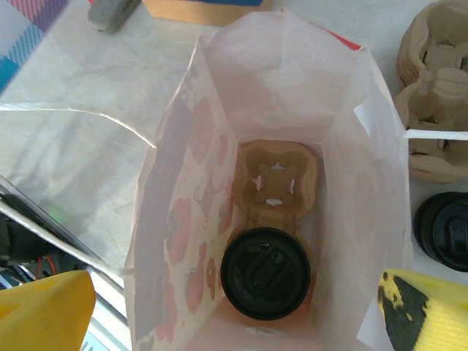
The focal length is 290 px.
In this shot, the vertical image direction of the brown cardboard carrier with respect to the takeout coffee is up.
Against the brown cardboard carrier, in depth from the camera, the takeout coffee is closer.
If the brown cardboard carrier were picked up and set down at the red-and-white paper bag located at (183, 219), it would have traveled across the image to the left.
Side of the gripper the takeout coffee is on (as seen in the image): right
versus the red-and-white paper bag located at (183, 219), the brown cardboard carrier in camera depth: farther
Vertical direction in the photo, the takeout coffee to the red-and-white paper bag located at (183, 219): up.
